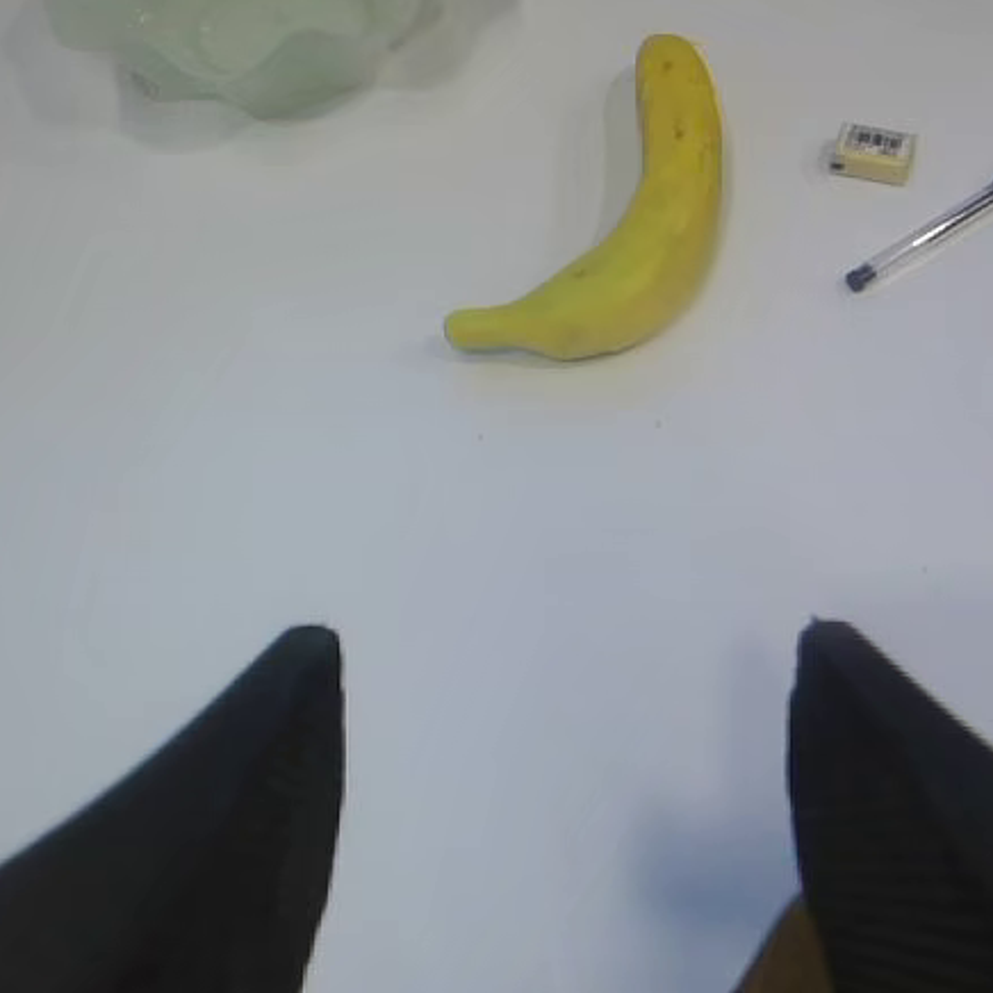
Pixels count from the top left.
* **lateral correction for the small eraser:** 13.5 centimetres right
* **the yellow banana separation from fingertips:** 32.7 centimetres
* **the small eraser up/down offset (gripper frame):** 0.3 centimetres up
